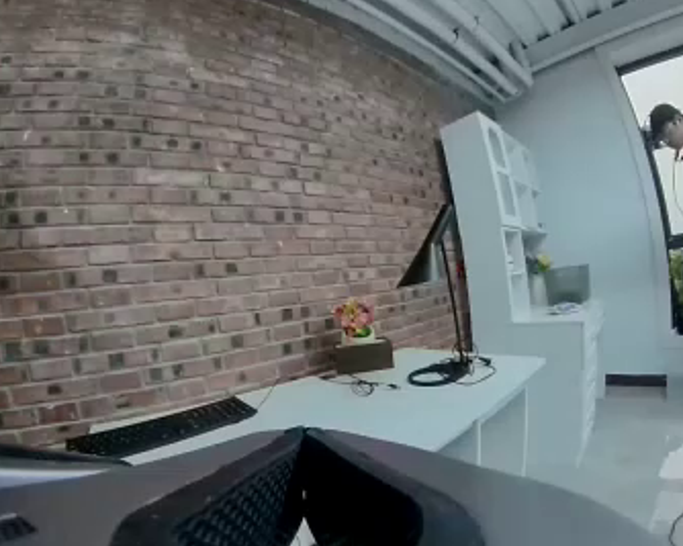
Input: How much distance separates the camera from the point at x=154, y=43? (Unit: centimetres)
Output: Roughly 81.4 centimetres.
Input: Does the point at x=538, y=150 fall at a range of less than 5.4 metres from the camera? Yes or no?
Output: yes
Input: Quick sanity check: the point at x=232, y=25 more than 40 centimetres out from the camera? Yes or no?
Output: yes
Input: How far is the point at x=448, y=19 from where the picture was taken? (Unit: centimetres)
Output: About 156.4 centimetres from the camera.
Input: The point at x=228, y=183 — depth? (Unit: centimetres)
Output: Its depth is about 95.4 centimetres.
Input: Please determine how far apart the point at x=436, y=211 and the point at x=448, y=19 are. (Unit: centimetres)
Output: Estimated: 121.8 centimetres.
